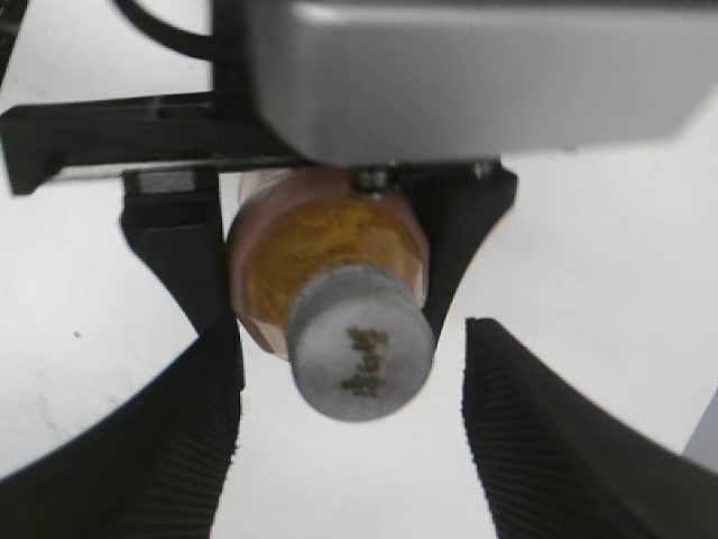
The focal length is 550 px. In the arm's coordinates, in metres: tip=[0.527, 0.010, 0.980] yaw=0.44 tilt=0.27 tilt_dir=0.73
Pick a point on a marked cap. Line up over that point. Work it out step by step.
Marked cap: at (360, 356)
Spot straight below the gripper: (356, 364)
Gap right in the image: about -0.001 m
Gap up in the image: about 0.006 m
Image right, in the arm's axes = (cos(yaw), sin(yaw)) = (cos(0.44), sin(0.44)) = (0.905, 0.426)
Image up, in the arm's axes = (-sin(yaw), cos(yaw)) = (-0.426, 0.905)
Move = gap right * image right + gap up * image up = -0.001 * (0.905, 0.426) + 0.006 * (-0.426, 0.905) = (-0.003, 0.005) m
Target = tip + move = (0.527, 0.010) + (-0.003, 0.005) = (0.524, 0.015) m
Distance to move = sqrt((-0.003)^2 + 0.005^2) = 0.006 m
Lined up before moving (within 0.02 m)? 0.006 < 0.02, so yes
